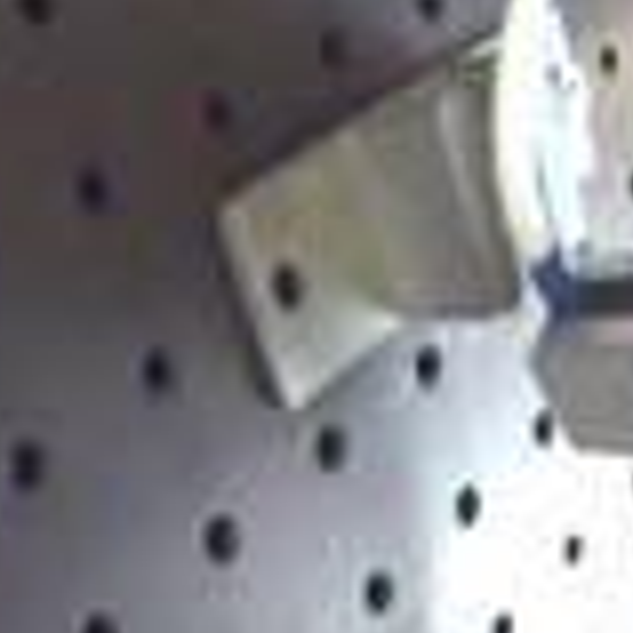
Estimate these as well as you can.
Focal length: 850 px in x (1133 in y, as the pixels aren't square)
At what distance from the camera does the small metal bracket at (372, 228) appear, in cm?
16 cm
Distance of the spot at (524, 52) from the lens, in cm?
13 cm
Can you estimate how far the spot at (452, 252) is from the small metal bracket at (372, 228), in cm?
2 cm
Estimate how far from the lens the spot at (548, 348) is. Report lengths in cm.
13 cm
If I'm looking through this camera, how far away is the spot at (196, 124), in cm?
14 cm
